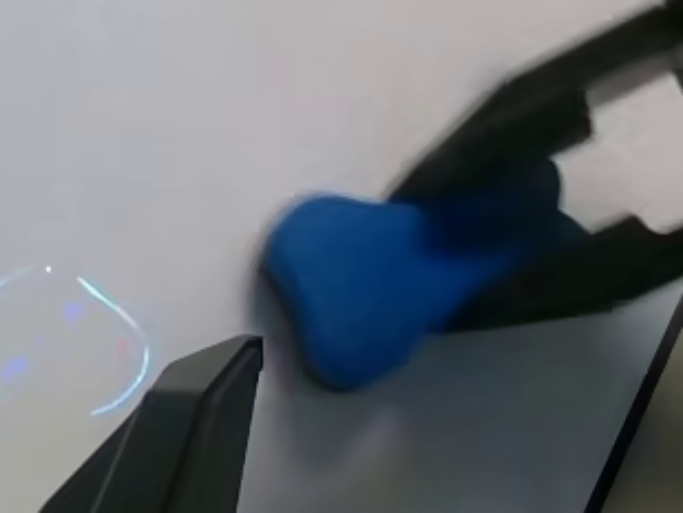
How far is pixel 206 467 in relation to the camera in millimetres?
95

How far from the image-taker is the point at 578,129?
185 mm

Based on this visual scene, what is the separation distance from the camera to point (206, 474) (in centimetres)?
9.6

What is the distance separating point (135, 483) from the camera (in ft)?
0.28

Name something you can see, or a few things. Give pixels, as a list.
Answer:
- eraser (372,277)
